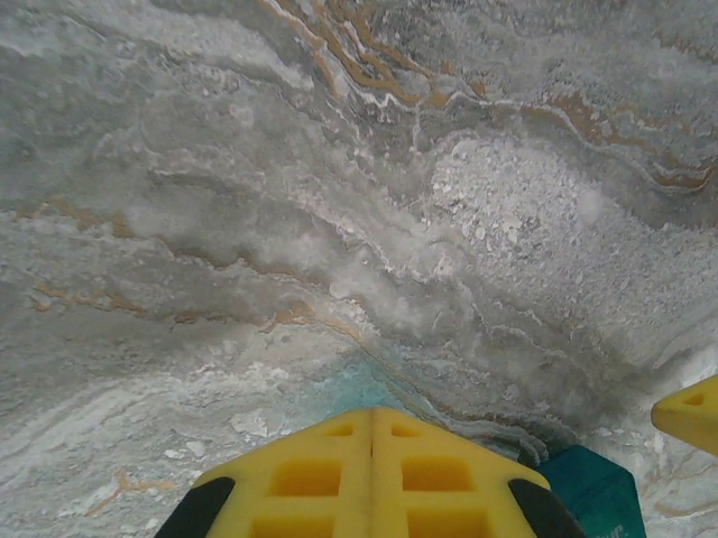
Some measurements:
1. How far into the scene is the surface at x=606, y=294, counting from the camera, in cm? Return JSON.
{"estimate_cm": 16.6}
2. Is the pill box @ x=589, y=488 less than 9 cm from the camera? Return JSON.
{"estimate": false}
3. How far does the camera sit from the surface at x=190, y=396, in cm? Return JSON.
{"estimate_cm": 12.0}
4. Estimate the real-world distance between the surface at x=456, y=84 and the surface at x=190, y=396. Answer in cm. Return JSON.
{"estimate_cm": 12.2}
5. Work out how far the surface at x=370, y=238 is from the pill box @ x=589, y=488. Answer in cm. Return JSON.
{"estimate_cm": 10.8}
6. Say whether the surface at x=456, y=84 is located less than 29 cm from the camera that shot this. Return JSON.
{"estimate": true}
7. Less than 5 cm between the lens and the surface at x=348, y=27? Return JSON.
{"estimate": false}
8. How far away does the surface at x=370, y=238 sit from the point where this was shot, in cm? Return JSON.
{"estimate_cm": 13.3}
